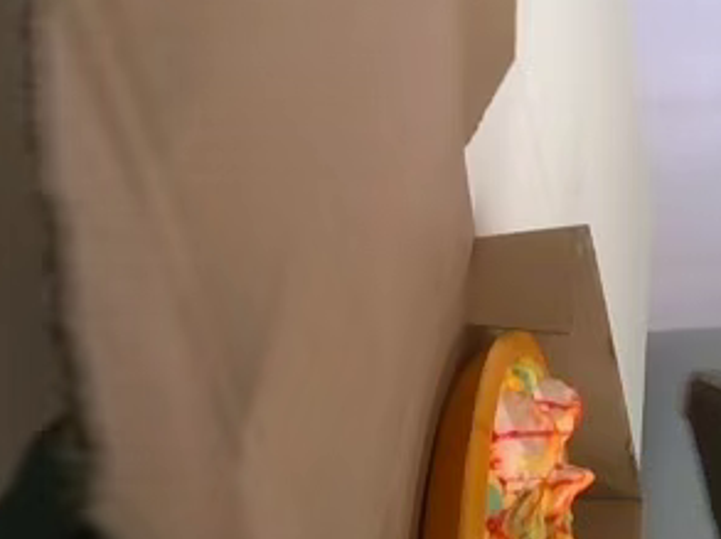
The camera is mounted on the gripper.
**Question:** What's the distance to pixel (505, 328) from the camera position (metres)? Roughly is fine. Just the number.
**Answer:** 0.32

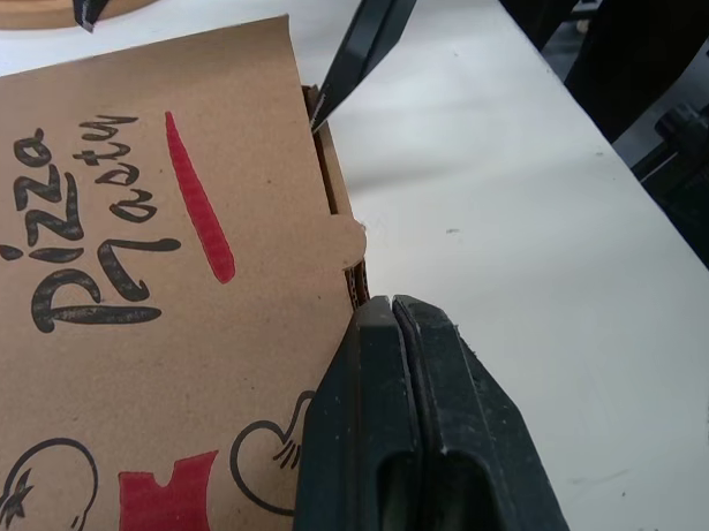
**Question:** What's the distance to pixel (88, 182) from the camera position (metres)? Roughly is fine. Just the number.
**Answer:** 0.12

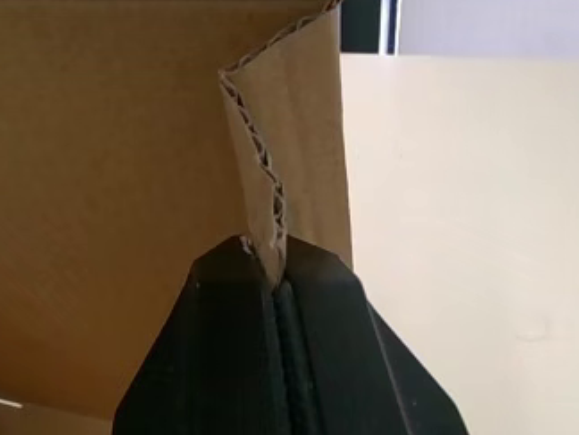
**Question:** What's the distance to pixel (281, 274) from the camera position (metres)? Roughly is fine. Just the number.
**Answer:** 0.08

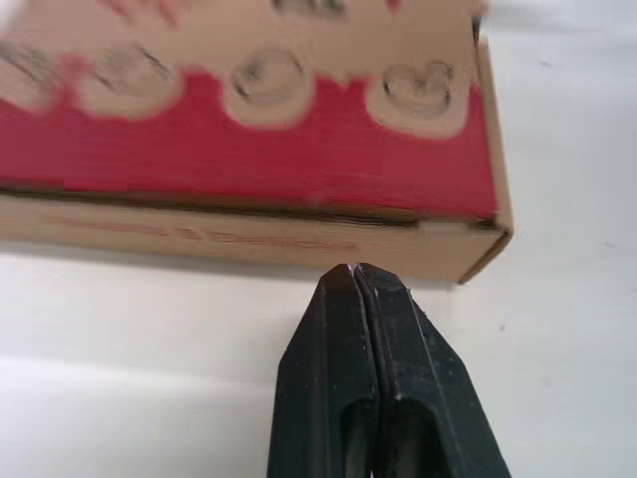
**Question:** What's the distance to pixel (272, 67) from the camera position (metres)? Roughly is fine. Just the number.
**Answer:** 0.13

